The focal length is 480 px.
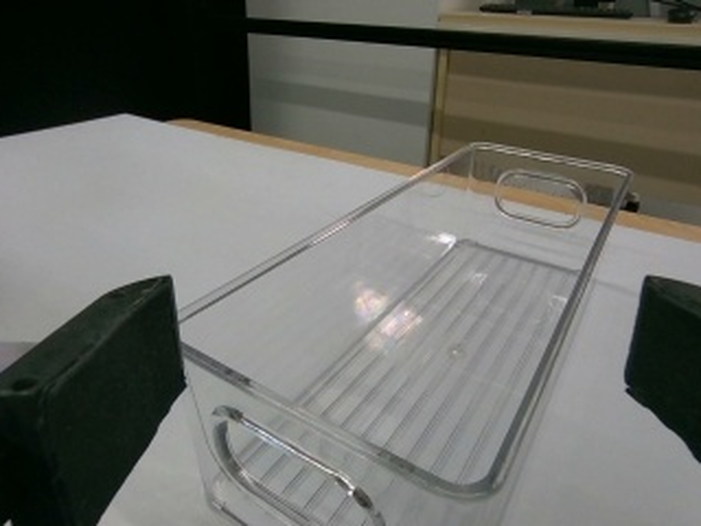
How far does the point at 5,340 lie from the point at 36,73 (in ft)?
3.721

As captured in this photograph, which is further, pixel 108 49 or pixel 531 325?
pixel 108 49

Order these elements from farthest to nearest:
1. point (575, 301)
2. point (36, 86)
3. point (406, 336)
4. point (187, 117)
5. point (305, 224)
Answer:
point (187, 117) → point (36, 86) → point (305, 224) → point (406, 336) → point (575, 301)

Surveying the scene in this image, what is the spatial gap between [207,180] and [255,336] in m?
0.315

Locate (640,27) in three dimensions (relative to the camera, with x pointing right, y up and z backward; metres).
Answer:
(0.695, 0.564, -1.112)

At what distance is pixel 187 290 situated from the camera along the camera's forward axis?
0.932 feet

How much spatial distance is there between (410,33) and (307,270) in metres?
1.089

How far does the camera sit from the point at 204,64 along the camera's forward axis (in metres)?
1.478

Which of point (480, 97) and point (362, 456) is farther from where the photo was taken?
point (480, 97)

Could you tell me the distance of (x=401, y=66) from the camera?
147.6 centimetres

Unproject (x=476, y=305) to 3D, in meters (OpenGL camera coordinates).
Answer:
(0.073, -0.024, -0.272)

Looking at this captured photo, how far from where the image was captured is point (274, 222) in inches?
14.64

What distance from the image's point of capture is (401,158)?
1615 millimetres

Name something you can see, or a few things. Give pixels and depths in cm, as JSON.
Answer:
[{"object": "bin", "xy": [423, 329], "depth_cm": 25.2}]

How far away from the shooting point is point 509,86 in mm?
1351

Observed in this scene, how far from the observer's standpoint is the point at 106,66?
1.250m

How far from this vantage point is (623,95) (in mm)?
1203

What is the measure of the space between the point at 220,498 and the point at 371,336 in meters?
0.112
